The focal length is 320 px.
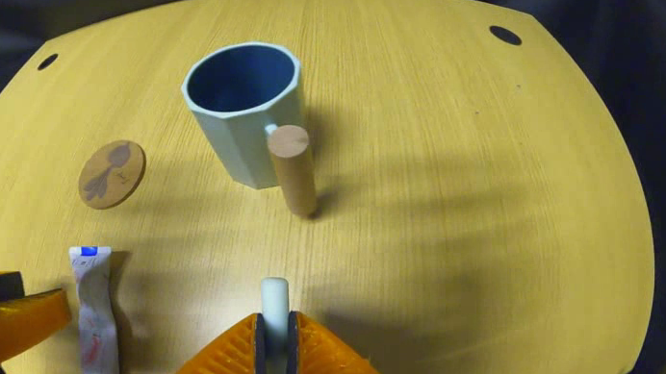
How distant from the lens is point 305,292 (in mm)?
214

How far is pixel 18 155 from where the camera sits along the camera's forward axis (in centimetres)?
25.7

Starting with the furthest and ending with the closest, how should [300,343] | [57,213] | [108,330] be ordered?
[57,213]
[108,330]
[300,343]

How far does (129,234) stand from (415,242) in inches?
9.58

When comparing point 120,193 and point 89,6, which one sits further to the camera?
point 89,6

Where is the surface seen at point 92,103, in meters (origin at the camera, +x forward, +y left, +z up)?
(0.300, 0.307, 0.130)

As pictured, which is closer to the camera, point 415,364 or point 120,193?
point 415,364

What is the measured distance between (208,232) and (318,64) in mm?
236

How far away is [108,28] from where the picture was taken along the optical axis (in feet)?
1.313

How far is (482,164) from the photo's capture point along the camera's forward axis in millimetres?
268

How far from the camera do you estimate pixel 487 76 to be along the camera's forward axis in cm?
32.8

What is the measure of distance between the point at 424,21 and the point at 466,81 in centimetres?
14.9

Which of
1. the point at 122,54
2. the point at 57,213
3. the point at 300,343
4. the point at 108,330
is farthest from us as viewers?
the point at 122,54

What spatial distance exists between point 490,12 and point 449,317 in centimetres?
55.4

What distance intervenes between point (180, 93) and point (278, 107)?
8.16 inches

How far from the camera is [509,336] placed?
196 millimetres

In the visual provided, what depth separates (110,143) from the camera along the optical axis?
0.270m

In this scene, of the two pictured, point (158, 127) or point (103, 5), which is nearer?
point (158, 127)

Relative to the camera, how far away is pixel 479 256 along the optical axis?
0.229m

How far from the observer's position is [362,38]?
35.3 centimetres

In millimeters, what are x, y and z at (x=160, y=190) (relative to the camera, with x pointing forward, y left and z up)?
(249, 155, -4)

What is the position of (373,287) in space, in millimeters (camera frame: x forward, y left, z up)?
(217, -32, -84)

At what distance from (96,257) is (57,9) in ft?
2.135
